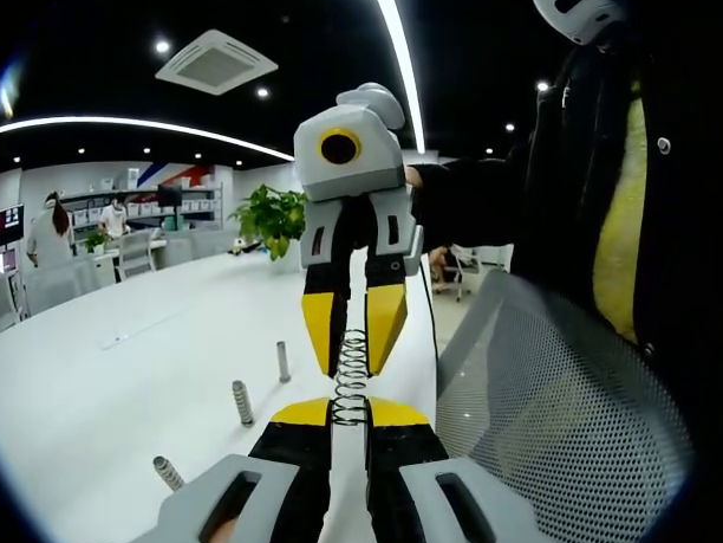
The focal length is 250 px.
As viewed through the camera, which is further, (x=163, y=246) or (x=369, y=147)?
(x=163, y=246)

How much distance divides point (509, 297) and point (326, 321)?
24.0cm

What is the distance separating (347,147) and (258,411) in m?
0.28

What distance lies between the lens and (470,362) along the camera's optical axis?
0.28 meters

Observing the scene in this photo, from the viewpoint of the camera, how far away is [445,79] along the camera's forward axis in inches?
95.16

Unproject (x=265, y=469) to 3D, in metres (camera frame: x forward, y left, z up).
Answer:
(0.048, 0.026, -0.053)

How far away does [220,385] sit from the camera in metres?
0.28

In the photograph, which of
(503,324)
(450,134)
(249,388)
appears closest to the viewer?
(503,324)

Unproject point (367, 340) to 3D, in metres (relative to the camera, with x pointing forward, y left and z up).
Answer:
(0.127, -0.003, -0.036)

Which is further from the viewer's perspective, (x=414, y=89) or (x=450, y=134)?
(x=450, y=134)

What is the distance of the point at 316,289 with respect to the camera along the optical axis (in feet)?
0.49

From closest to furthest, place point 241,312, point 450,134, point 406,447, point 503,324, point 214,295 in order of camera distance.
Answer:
point 406,447 → point 503,324 → point 241,312 → point 214,295 → point 450,134

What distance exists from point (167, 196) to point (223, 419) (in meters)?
4.20

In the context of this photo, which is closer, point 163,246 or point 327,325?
point 327,325

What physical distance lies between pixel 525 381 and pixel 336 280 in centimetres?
18.9

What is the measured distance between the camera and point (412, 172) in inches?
9.76

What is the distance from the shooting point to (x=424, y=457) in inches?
2.29

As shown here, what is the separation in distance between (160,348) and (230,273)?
60.0 cm

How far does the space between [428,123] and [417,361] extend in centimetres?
472.0

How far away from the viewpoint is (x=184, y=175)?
4.70 meters

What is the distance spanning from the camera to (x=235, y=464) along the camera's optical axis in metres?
0.05

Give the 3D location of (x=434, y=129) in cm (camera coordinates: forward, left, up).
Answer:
(415.3, -142.2, 276.7)

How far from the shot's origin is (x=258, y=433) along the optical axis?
207 mm
